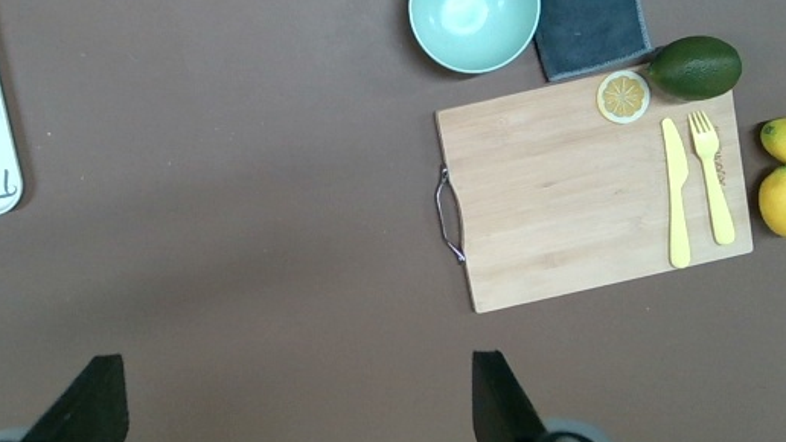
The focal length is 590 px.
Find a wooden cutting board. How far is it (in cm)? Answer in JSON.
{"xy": [561, 189], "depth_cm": 65.5}
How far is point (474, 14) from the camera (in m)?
0.631
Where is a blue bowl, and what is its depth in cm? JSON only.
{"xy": [474, 3], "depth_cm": 62.9}
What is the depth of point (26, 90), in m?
0.637
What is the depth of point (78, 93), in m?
0.639
